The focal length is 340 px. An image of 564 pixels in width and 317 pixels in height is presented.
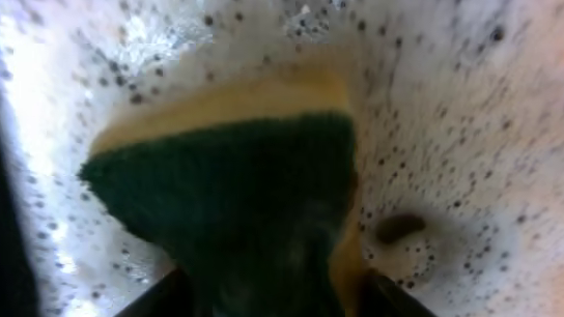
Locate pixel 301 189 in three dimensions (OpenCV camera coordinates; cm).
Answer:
(0.4, 0.6, 6.6)

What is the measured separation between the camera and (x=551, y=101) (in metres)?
0.08

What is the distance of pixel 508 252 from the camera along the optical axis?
0.09m

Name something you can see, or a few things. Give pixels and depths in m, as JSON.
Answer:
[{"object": "green-and-yellow sponge", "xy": [248, 184], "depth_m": 0.065}]

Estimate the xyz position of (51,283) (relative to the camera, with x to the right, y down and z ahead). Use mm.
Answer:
(-62, 34, 89)

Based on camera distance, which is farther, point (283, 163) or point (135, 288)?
point (135, 288)

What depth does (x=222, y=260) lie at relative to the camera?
0.07 meters

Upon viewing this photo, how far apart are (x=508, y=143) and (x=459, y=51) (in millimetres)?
27

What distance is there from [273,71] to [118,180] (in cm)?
4.1

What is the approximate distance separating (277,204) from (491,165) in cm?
5.9

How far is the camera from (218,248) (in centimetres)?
6.7

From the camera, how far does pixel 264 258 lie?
0.224ft

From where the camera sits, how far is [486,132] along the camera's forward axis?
0.08 metres

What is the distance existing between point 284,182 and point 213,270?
0.079 feet

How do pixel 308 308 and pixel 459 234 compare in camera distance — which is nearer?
pixel 308 308

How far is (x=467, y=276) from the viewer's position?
0.315ft

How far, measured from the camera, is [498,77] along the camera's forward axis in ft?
0.27
